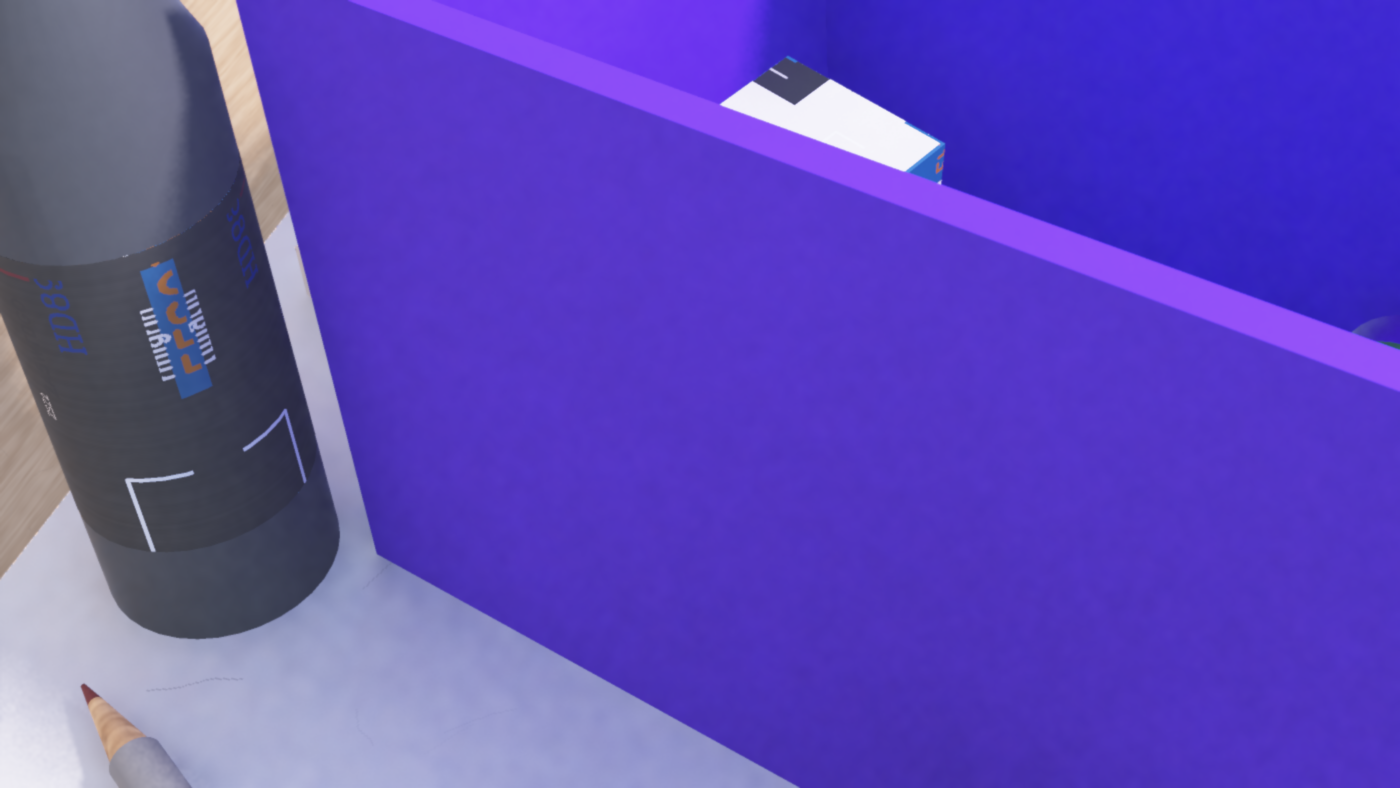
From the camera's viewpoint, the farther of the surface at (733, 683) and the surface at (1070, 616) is the surface at (733, 683).
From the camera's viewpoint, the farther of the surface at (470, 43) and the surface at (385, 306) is the surface at (385, 306).
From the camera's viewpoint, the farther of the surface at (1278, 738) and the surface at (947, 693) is the surface at (947, 693).
